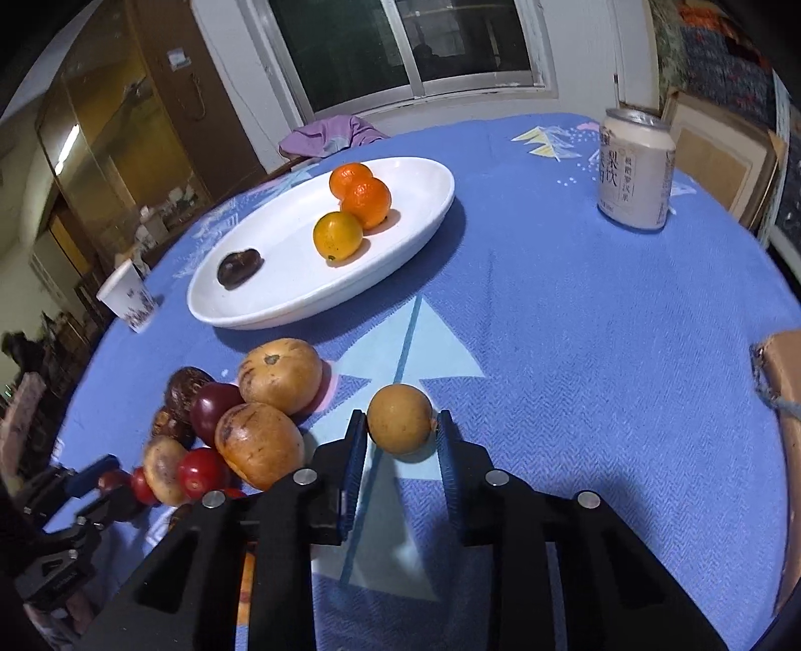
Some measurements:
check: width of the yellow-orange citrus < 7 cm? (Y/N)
Y.

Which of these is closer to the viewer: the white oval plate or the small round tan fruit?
The small round tan fruit.

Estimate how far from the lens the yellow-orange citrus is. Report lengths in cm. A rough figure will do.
21 cm.

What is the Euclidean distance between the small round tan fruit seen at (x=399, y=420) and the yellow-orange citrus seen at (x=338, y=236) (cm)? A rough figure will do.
15 cm.

